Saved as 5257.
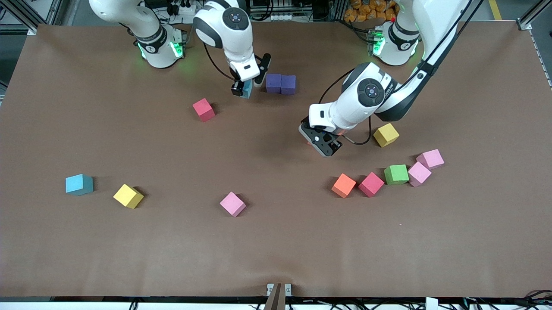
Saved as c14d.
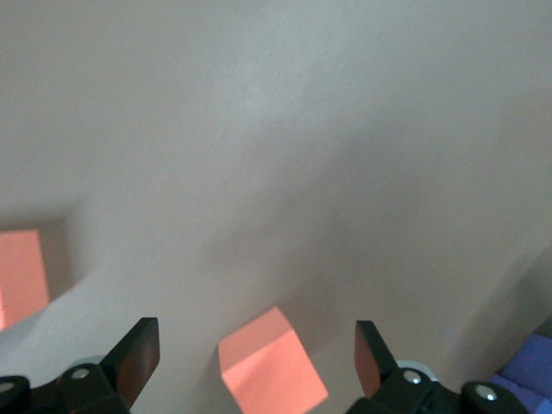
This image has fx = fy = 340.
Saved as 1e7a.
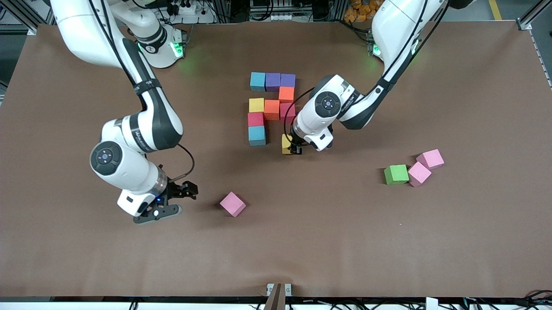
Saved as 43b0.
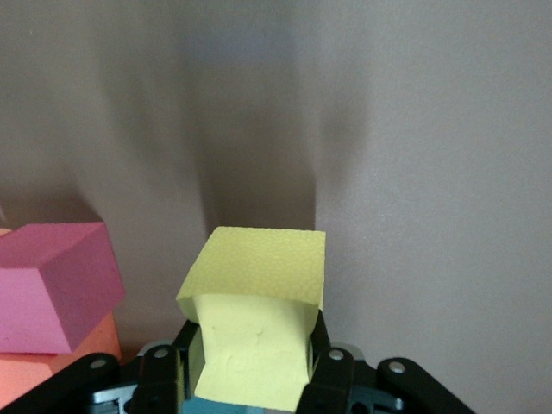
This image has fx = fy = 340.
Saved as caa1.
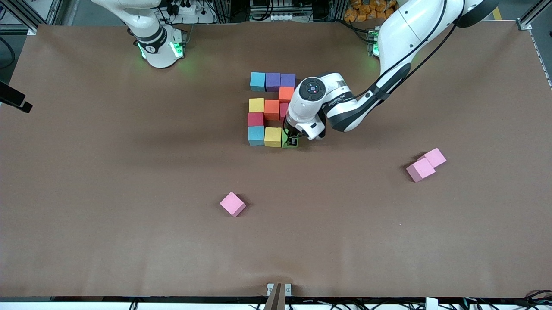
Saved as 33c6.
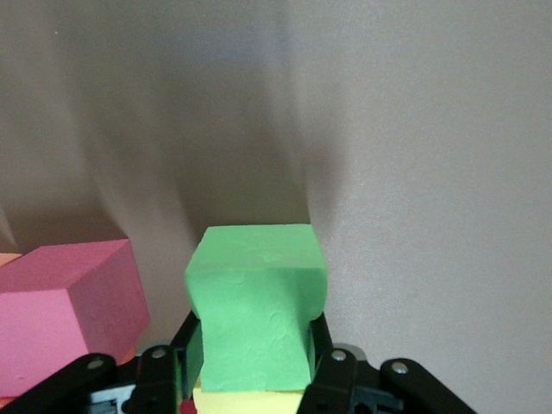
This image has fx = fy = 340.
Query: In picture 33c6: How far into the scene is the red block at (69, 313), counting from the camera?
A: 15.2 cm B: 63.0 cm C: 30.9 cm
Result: A
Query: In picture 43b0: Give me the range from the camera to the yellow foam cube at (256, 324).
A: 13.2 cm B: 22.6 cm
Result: A
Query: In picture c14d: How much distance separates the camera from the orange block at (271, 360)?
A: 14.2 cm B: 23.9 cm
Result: B
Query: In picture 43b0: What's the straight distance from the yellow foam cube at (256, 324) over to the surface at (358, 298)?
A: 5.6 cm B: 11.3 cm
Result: B
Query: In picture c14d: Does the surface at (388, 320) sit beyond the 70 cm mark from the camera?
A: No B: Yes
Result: A
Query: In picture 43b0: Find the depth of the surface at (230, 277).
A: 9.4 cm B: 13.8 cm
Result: B
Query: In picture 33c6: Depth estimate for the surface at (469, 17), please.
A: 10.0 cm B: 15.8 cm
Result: B
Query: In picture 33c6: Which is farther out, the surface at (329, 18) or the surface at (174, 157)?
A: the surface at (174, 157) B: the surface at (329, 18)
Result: A
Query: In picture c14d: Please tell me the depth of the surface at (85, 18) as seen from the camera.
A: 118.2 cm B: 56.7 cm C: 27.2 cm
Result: C
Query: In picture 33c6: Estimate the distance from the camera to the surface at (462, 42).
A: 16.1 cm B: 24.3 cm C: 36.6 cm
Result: A
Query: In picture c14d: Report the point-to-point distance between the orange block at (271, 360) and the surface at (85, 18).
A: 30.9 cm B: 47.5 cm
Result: A
